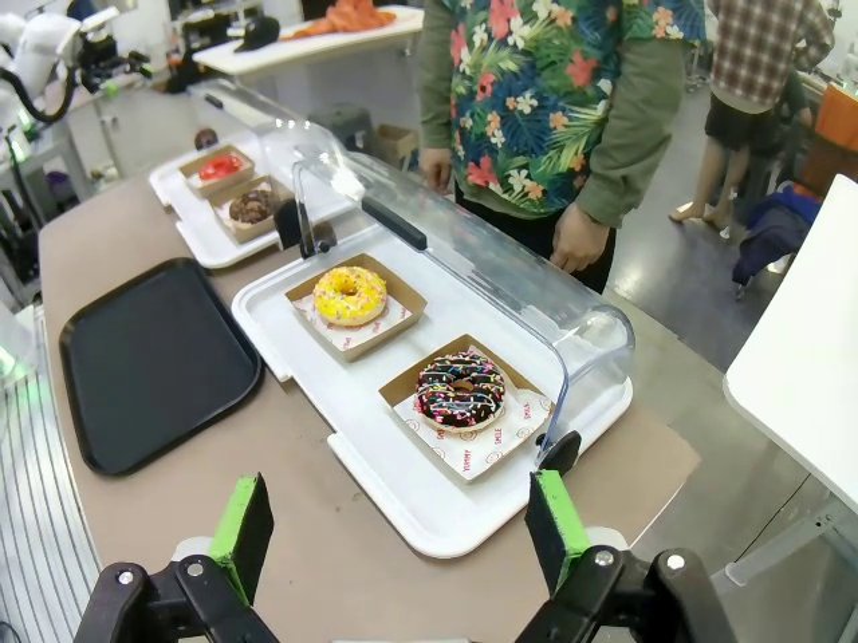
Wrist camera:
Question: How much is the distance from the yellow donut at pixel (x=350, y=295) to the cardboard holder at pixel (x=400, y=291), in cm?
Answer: Just about 6.5 centimetres.

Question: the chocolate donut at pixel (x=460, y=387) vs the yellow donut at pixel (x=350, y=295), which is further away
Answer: I think the yellow donut.

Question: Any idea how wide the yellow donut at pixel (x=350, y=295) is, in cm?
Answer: Close to 9.3 centimetres.

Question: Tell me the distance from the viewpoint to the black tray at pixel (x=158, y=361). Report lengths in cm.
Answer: I'd estimate 58.2 centimetres.

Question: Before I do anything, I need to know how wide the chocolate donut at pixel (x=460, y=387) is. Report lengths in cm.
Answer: I'd say 9.0 centimetres.

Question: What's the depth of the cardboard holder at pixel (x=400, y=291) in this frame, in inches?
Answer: Somewhere near 24.8 inches.

